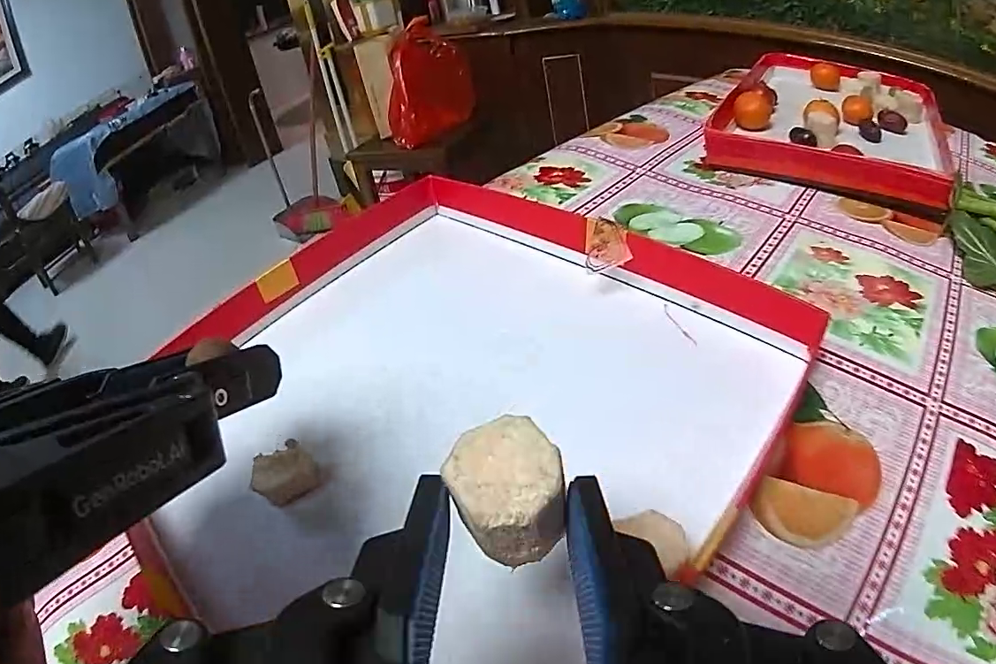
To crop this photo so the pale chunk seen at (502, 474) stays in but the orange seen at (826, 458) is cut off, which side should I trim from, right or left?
right
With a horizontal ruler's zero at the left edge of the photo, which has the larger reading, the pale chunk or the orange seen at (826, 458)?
the orange
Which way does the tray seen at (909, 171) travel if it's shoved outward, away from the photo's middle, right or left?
right
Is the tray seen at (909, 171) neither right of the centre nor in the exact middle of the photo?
no
